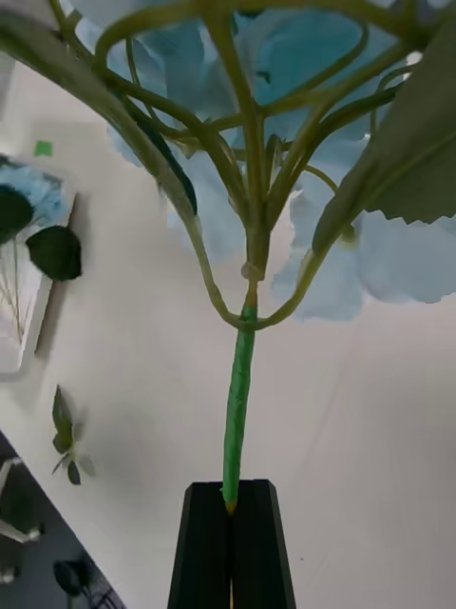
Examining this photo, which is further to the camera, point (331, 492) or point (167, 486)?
point (167, 486)

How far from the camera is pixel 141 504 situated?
1.604ft

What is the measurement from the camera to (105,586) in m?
1.588

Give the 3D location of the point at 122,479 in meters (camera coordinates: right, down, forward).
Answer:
(-0.140, 0.239, 0.513)

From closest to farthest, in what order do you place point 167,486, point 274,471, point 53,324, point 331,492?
point 331,492 < point 274,471 < point 167,486 < point 53,324

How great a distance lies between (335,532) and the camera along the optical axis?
1.113 feet

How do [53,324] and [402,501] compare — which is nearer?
[402,501]

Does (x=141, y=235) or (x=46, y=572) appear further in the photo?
(x=46, y=572)

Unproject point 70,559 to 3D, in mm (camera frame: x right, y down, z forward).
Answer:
(-722, 1199, 1749)

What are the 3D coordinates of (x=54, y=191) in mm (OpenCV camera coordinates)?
(-254, -172, 558)

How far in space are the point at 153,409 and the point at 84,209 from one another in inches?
13.48

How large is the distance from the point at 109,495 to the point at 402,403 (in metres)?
0.421

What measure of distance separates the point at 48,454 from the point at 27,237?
39.0 centimetres

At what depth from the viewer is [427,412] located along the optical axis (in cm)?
30.3

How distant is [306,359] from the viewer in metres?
0.366

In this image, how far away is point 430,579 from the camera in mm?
294

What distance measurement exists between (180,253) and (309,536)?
0.339 meters

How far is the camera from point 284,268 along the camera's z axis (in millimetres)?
386

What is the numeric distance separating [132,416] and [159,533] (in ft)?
0.487

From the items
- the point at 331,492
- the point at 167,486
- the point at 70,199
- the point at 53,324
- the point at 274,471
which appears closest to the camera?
the point at 331,492

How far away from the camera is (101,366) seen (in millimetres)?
554

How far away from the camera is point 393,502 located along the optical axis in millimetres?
313

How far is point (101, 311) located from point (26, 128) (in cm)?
45.8
